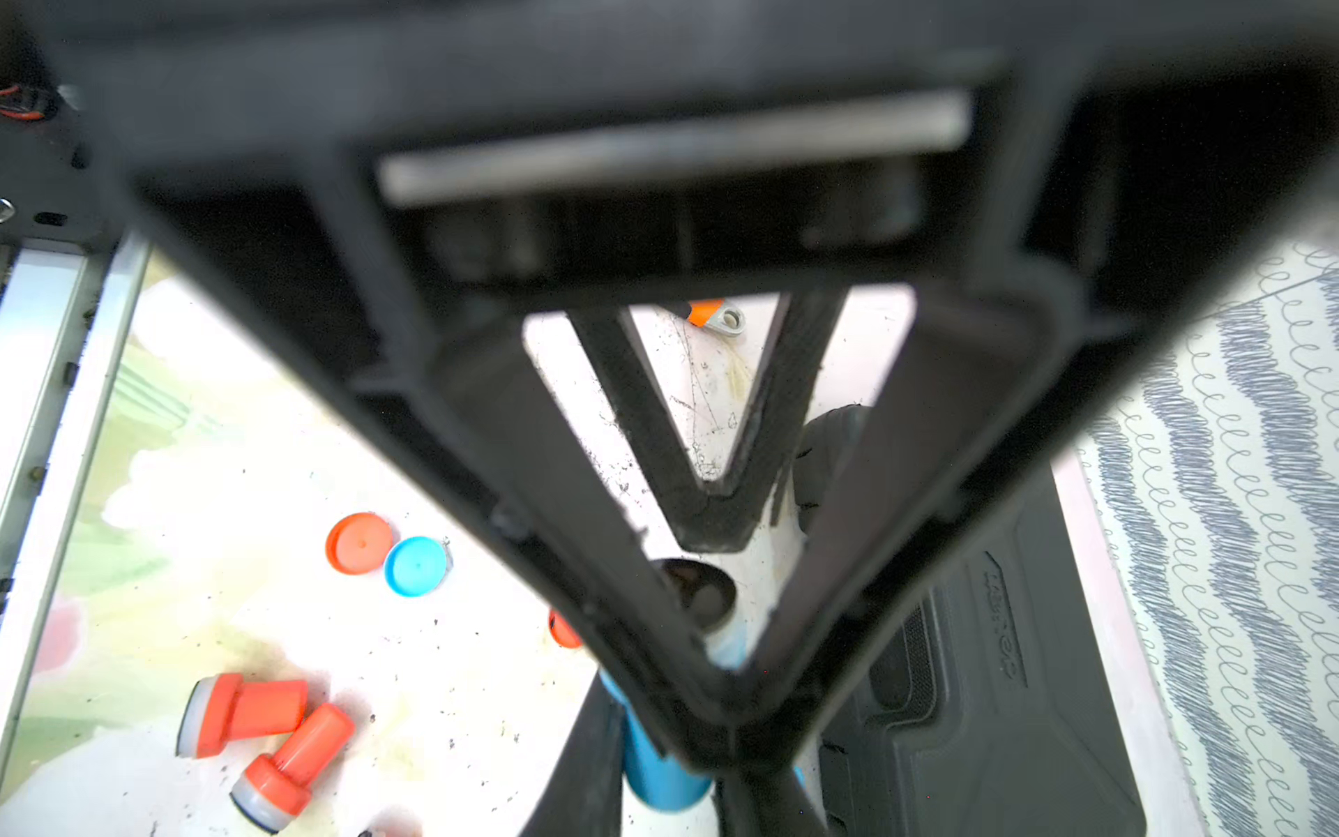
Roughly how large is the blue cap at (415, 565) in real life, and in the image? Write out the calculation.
True size: about 2.7 cm
Opposite edges: (395, 545), (436, 586)
Size in pixels = sqrt((436 - 395)^2 + (586 - 545)^2) = 58 px
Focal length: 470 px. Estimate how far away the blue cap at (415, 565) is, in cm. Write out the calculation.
Depth = focal length * true size / size in pixels = 470 * 2.7 / 58 = 21.9 cm
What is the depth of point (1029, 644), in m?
0.27
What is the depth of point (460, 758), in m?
0.21
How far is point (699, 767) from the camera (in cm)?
6.4
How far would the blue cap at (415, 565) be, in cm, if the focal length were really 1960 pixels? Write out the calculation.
Depth = focal length * true size / size in pixels = 1960 * 2.7 / 58 = 91.2 cm
